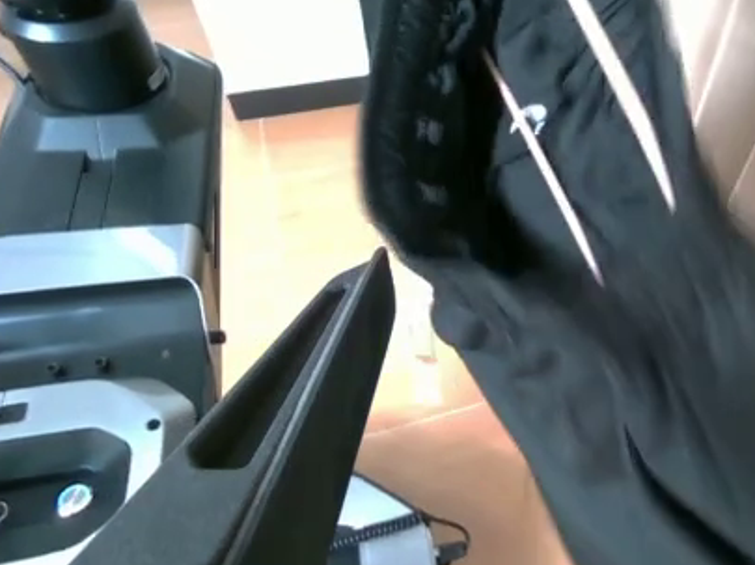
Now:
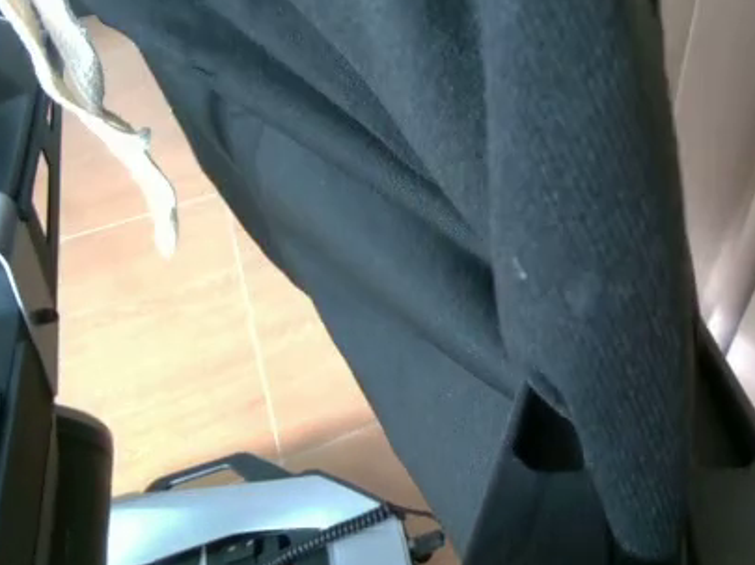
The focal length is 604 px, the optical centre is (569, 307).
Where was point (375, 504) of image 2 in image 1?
[408, 511]
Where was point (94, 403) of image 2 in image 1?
hidden
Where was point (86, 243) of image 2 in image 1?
hidden
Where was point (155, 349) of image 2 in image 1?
hidden
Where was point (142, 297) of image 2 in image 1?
hidden
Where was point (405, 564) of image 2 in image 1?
out of view
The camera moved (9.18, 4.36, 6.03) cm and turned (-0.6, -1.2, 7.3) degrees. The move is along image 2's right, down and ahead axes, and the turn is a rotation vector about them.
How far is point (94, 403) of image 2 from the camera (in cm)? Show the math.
Match in image 1: hidden, so can't triangulate
Estimated depth ~ 118.8 cm
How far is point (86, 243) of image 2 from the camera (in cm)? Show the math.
Match in image 1: hidden, so can't triangulate
Estimated depth ~ 142.3 cm
